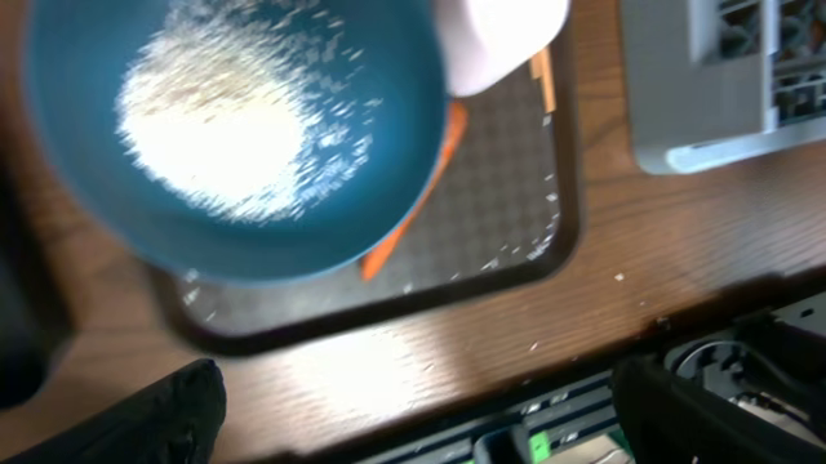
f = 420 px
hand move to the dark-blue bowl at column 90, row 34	Left: 17 cm; up: 7 cm; forward: 17 cm
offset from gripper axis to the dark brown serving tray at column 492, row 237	Right: 6 cm; down: 7 cm
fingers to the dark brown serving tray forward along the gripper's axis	21 cm
